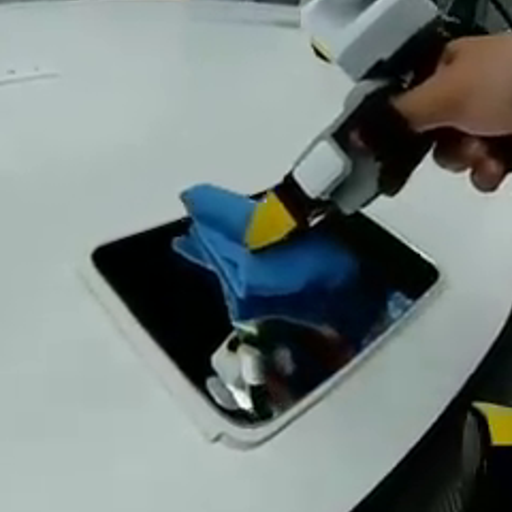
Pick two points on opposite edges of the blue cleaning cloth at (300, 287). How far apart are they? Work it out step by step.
Actual span ≈ 14.8 cm
Endpoints: (187, 234), (376, 324)
Span in pixels = √((376 − 187)² + (324 − 234)²) = 209 px
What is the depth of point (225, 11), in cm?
121.1
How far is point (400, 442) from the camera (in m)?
0.219
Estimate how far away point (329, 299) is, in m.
0.297
